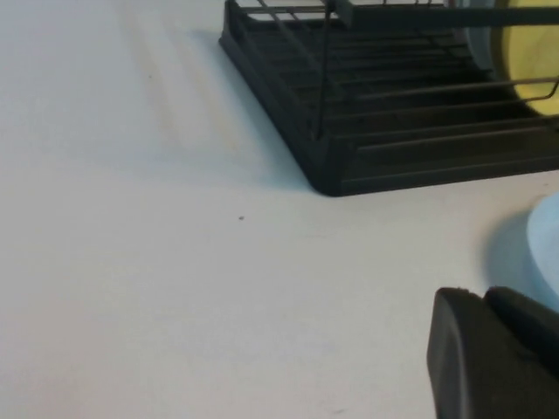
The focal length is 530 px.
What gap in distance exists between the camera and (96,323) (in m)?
0.279

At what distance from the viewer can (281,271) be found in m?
0.319

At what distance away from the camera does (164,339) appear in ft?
0.898

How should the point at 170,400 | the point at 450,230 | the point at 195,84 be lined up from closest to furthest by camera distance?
1. the point at 170,400
2. the point at 450,230
3. the point at 195,84

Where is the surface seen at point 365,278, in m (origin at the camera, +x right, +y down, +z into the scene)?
(0.055, 0.037, 0.317)

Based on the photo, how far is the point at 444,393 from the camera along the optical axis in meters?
0.067

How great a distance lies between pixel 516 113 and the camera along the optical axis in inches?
17.90

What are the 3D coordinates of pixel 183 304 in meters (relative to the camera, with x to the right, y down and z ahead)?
(-0.050, 0.049, 0.293)

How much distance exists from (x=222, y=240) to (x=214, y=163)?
3.48 inches

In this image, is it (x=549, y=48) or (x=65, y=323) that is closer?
(x=65, y=323)

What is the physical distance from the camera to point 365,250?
0.338m

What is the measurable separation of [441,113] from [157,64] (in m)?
0.278

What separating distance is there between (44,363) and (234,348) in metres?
0.091

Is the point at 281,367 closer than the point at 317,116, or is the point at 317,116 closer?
the point at 281,367

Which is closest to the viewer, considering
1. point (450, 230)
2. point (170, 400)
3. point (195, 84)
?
point (170, 400)

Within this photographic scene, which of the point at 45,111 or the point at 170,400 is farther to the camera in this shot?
the point at 45,111

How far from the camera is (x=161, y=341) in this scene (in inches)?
10.71

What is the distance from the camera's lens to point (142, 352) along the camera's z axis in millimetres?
266

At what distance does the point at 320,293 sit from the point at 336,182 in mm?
101

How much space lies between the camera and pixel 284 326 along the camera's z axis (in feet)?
0.934

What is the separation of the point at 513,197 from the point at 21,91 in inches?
16.22

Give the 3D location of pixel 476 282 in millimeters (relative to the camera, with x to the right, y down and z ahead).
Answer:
(121, 39, 318)

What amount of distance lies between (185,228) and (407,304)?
0.146 metres
